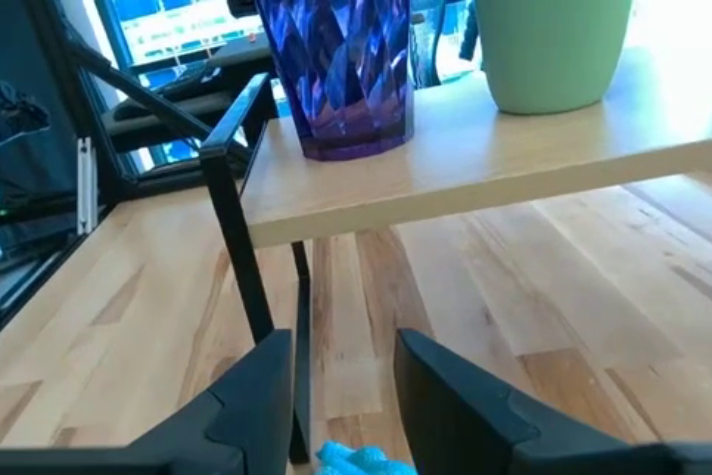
<question>find the forward offset of the tumbler from the fingertips along the gripper's axis
Give it in cm. Answer in JSON.</question>
<answer>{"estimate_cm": 14.6}</answer>
